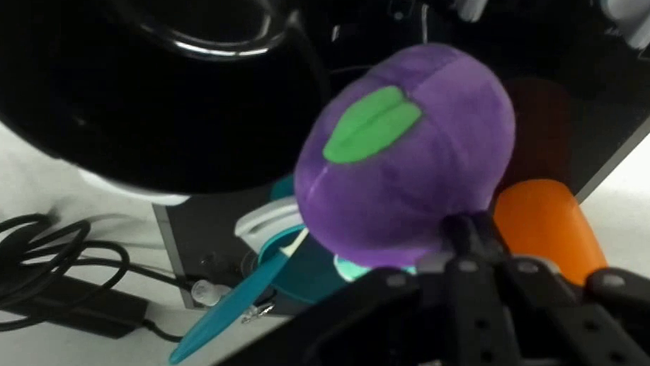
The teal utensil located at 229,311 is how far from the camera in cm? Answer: 26.0 cm
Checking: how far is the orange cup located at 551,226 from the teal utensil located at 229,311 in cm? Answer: 18.9 cm
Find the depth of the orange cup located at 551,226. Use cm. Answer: 30.0 cm
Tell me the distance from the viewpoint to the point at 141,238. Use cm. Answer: 45.4 cm
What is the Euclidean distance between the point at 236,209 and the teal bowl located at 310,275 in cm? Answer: 11.4 cm
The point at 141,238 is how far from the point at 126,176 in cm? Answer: 25.3 cm
